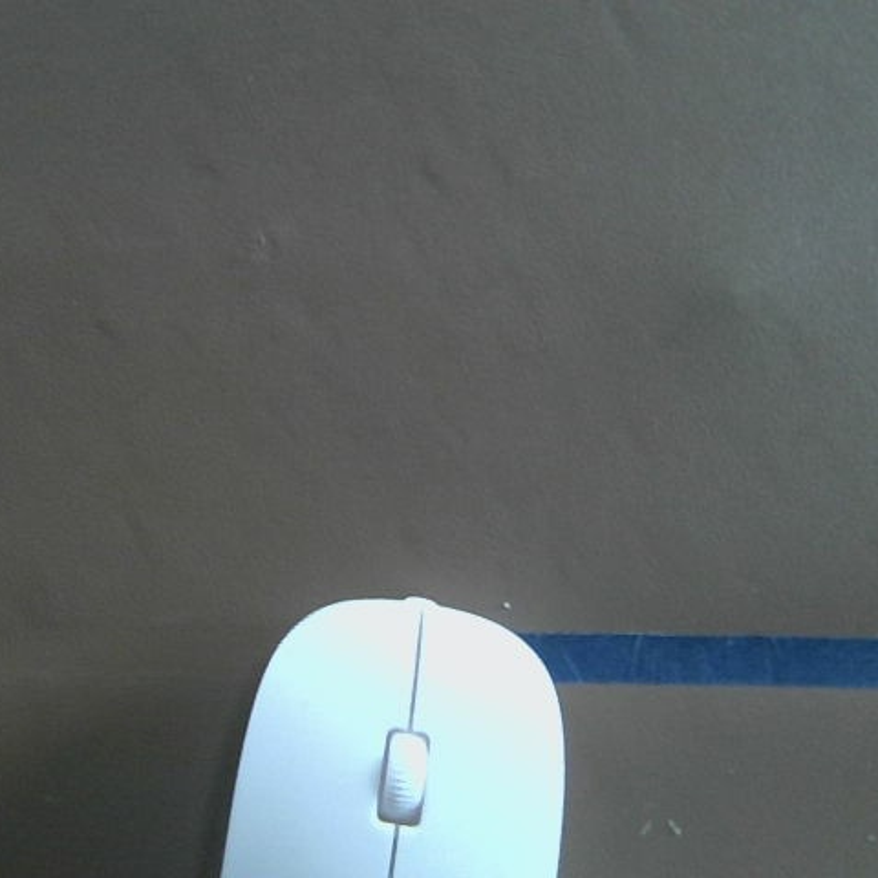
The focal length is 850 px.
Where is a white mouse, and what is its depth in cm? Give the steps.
Location: (401, 754)
Edge pixels: (246, 738), (562, 738)
Apparent size = 562 - 246 = 316 px
Physical size: about 5.3 cm
Depth = focal length * physical size / apparent size = 850 * 5.3 / 316 = 14.3 cm
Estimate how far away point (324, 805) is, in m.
0.14
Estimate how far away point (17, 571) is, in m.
0.17
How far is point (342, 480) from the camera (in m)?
0.16
